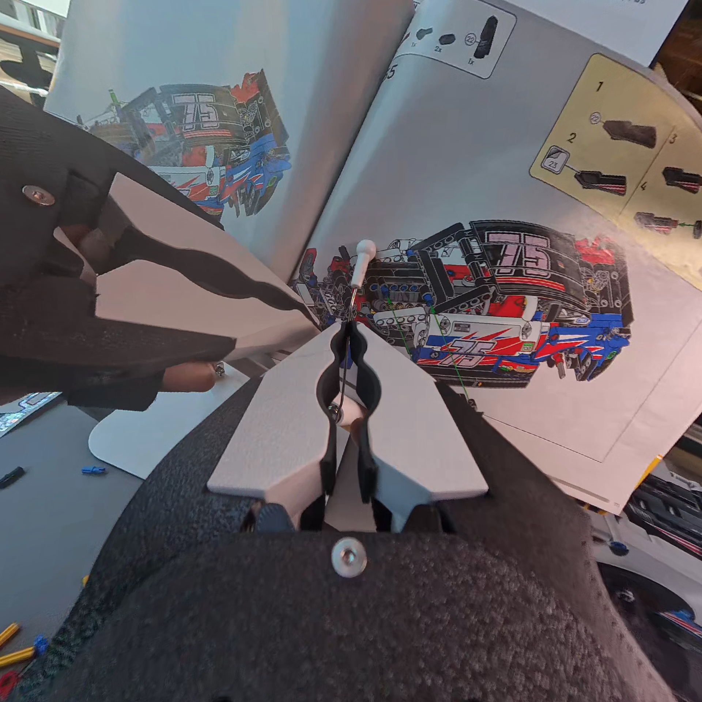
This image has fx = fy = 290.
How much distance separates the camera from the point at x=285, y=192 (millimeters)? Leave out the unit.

151

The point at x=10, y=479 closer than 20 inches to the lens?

Yes.

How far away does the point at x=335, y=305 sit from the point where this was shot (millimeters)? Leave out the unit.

162

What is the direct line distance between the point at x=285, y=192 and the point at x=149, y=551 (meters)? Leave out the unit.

0.153

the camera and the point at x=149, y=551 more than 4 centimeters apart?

Yes.

